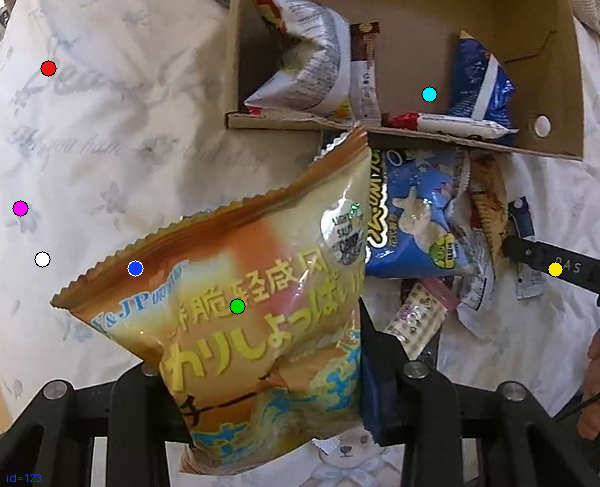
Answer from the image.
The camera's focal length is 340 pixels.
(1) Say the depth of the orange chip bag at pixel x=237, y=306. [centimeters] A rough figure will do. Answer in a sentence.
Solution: Relative to the camera, the orange chip bag at pixel x=237, y=306 sits at a depth of 7 centimeters.
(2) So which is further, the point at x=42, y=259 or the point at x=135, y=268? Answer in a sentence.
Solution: Depth comparison of the point at x=42, y=259 and the point at x=135, y=268: the farther is the point at x=42, y=259.
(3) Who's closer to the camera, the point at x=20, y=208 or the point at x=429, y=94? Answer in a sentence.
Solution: Between the point at x=20, y=208 and the point at x=429, y=94, the lens is nearest to the point at x=20, y=208.
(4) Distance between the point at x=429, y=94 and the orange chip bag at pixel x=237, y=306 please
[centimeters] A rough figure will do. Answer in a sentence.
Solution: Measured point to point, the point at x=429, y=94 and the orange chip bag at pixel x=237, y=306 are 26 centimeters apart.
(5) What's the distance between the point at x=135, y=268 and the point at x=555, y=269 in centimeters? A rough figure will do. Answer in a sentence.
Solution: The estimated distance from the point at x=555, y=269 to the point at x=135, y=268 is 23 centimeters.
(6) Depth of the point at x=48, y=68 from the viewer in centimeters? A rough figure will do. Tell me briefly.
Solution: The point at x=48, y=68 sits 20 centimeters from the camera.
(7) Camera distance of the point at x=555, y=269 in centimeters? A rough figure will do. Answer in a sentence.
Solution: The point at x=555, y=269 lies at roughly 18 centimeters from the camera.
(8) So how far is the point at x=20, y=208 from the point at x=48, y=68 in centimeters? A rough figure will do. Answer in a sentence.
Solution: The vector from the point at x=20, y=208 to the point at x=48, y=68 has a length of 12 centimeters.
